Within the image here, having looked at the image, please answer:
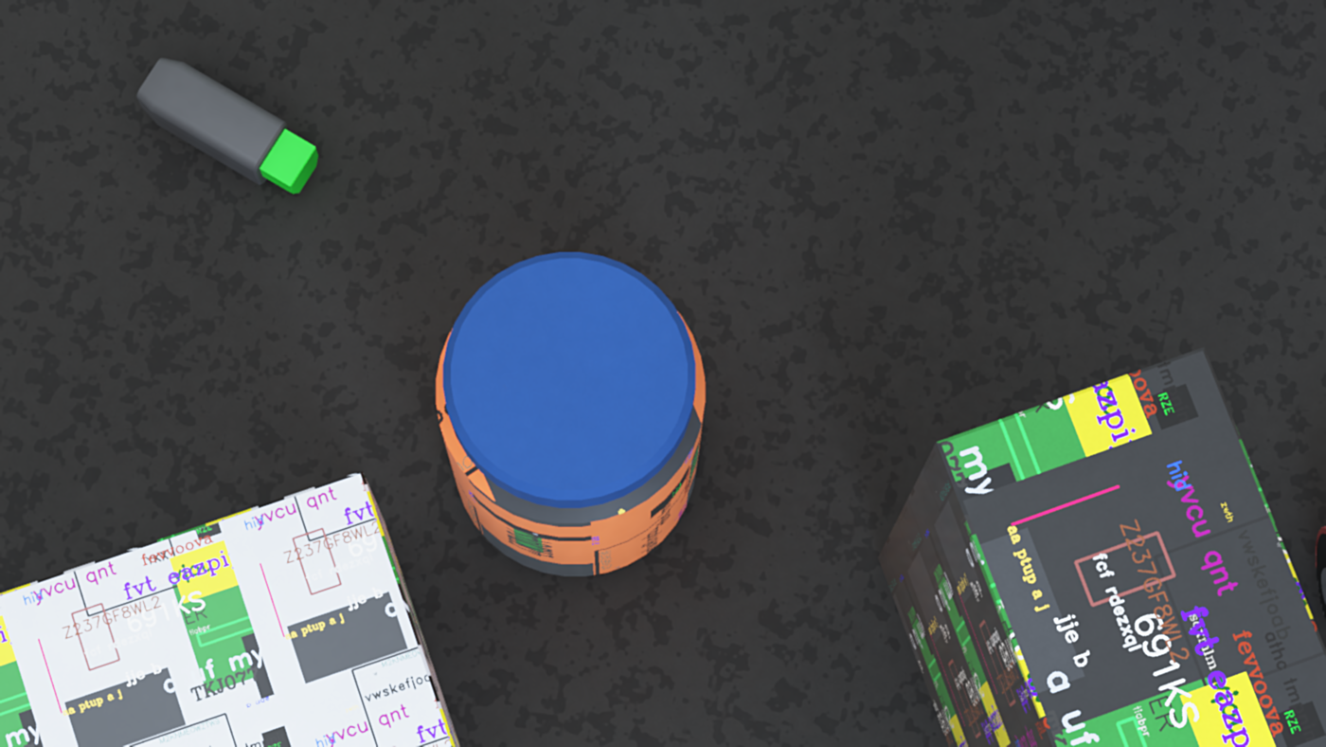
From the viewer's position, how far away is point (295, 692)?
79.9 centimetres

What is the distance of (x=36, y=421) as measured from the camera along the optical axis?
0.89 m

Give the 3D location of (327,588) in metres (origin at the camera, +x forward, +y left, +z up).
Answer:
(0.805, 0.081, -0.052)

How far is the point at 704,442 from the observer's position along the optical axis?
0.89 meters

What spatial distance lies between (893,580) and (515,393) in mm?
141

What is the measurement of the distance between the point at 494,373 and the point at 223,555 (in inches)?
3.32

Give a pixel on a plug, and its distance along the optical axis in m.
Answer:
(225, 126), 0.889 m

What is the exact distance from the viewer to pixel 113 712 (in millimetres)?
798

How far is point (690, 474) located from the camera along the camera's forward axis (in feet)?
2.76

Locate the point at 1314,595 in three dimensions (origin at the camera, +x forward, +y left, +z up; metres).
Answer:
(0.886, -0.173, -0.059)

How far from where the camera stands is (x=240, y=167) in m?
0.89

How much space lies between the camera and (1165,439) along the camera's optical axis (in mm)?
721

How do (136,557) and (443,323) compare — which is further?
(443,323)

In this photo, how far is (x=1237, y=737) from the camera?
0.71 m

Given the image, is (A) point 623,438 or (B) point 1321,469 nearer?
(A) point 623,438

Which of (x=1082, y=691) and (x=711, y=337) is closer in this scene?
(x=1082, y=691)

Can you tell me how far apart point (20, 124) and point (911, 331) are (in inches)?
9.78

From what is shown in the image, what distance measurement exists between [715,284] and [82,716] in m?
0.21
